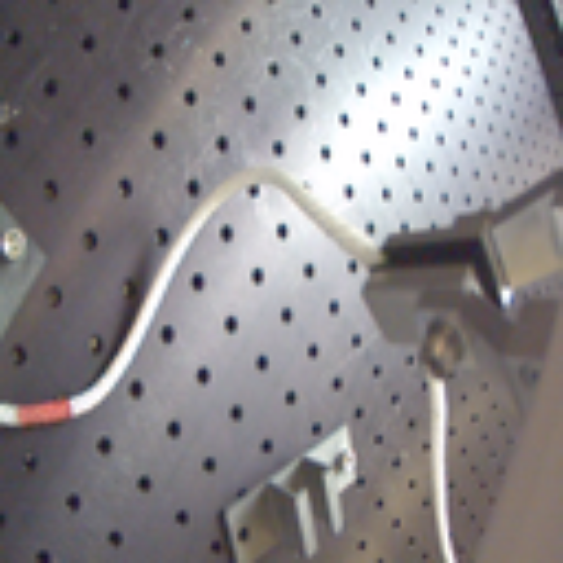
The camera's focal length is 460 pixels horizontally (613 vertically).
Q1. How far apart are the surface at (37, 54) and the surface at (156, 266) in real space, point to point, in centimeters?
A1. Looks like 9.2 cm.

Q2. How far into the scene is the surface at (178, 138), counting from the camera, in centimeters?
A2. Roughly 21.6 cm from the viewpoint.

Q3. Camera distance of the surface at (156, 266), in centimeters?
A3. The camera is 21.0 cm from the surface at (156, 266).

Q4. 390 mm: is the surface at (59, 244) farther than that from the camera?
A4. no

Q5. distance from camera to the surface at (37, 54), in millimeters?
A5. Estimated at 175 mm.

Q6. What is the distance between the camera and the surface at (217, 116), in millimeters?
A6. The surface at (217, 116) sits about 229 mm away.

